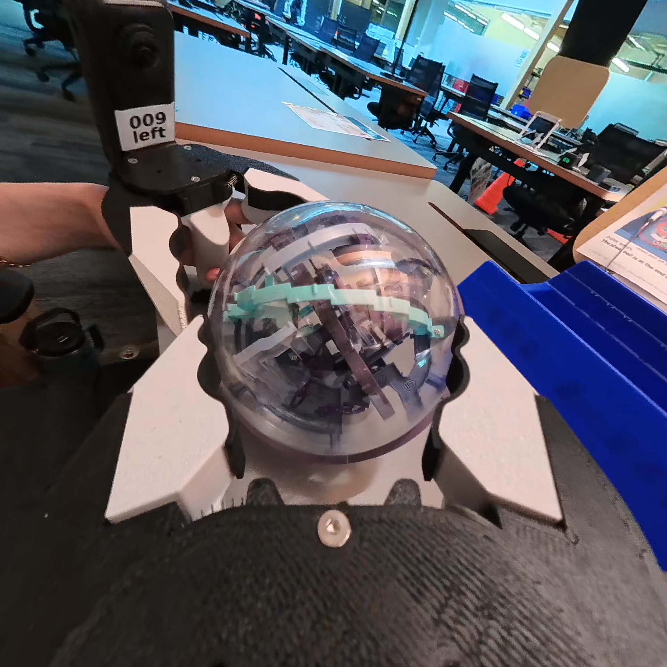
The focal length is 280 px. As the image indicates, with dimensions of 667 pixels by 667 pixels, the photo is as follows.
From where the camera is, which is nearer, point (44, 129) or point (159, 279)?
point (159, 279)

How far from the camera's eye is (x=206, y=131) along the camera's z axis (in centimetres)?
53.9

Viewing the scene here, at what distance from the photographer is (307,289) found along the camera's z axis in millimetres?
120

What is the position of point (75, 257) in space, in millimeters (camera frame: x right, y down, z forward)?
(-1109, -327, 1202)

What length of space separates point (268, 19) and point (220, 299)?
18.095ft

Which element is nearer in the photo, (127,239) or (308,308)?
(308,308)

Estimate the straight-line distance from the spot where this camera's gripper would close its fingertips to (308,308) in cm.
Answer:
3.2

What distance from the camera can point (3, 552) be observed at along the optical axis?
17.6 centimetres

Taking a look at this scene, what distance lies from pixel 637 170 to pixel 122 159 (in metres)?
2.94

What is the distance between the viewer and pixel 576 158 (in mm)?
1466

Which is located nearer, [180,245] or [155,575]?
[155,575]

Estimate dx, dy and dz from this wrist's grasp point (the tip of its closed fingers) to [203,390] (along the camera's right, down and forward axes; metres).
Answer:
(-0.039, 0.031, -0.069)

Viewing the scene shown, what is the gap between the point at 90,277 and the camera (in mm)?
1148

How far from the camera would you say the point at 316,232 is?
0.14 m

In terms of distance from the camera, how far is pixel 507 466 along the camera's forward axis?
0.209ft

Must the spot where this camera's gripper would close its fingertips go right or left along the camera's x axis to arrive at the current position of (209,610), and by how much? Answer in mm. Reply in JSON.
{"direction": "left", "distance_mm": 18}

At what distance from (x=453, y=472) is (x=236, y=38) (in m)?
3.24

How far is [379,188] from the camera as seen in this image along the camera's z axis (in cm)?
64.9

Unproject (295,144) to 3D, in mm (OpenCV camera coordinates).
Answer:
(-85, -416, 616)

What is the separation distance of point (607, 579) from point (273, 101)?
108.1 cm

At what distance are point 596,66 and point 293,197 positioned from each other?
2016 mm

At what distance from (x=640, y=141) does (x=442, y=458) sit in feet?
9.93

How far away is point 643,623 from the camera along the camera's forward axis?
0.140 feet

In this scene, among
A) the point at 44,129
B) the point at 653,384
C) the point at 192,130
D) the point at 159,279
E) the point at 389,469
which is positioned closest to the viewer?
the point at 159,279

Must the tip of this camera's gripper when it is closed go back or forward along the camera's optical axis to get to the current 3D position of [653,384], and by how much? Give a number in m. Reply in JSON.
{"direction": "forward", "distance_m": 0.182}

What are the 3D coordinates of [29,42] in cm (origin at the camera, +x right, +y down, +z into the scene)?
(-277.4, -265.4, 255.6)

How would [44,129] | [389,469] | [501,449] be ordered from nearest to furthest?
[501,449] < [389,469] < [44,129]
